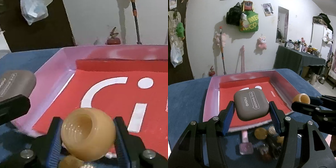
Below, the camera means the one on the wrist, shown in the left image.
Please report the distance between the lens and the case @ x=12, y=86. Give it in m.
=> 0.158 metres
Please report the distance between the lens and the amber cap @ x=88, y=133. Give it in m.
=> 0.104 metres
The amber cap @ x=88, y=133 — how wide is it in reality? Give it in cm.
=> 3.4 centimetres
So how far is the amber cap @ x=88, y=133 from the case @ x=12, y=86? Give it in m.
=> 0.095 metres
